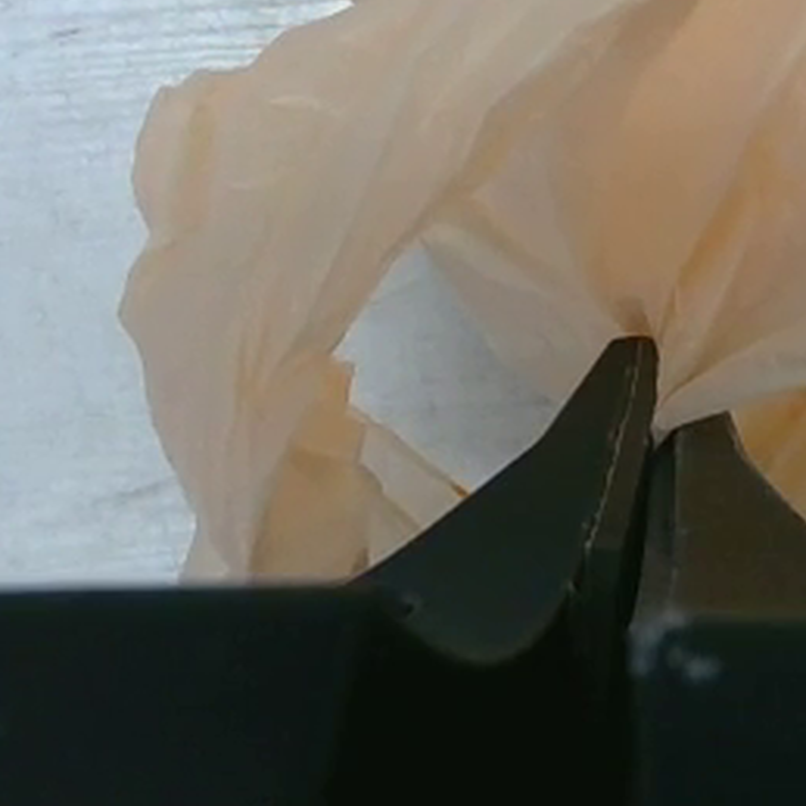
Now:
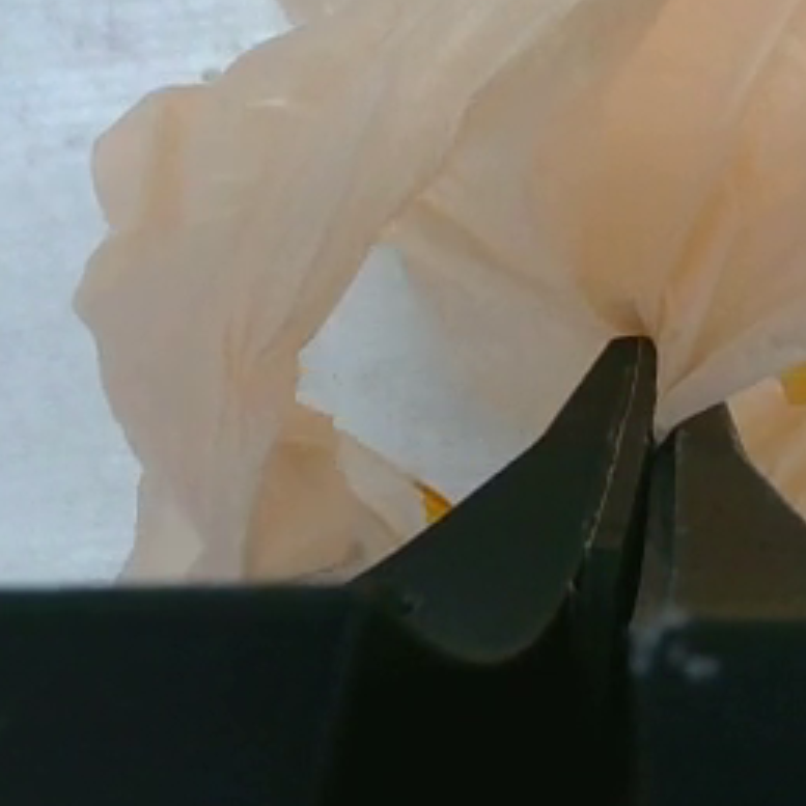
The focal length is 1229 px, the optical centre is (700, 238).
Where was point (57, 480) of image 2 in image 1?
[39, 404]
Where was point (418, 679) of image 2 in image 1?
on the gripper
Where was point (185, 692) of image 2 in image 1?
on the gripper
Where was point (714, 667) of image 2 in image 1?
on the gripper
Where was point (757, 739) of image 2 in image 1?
on the gripper
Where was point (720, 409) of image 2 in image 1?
on the gripper
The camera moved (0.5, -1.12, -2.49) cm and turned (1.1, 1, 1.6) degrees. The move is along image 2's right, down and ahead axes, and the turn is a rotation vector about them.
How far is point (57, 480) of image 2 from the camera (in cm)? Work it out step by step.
Match in image 1: (39, 404)
Lens distortion: small
Corrected for the turn = (39, 404) rotated by (-1.1, -1, -1.6) degrees = (14, 449)
Shift in x = 14 - 57 = -43 px
Pixels from centre = 14 - 700 = -686 px
Depth = (focal length · move right - pixels from centre · move ahead) / shift = (1229 · 0.5 - (-686) · (-2.49)) / (-43) = (614.5 - 1708.14) / (-43) = -1093.64 / (-43) = 25.4 cm
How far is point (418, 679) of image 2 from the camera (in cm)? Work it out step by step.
Match in image 1: it moves with the camera, so can't triangulate
Estimated depth ≈ 4.0 cm
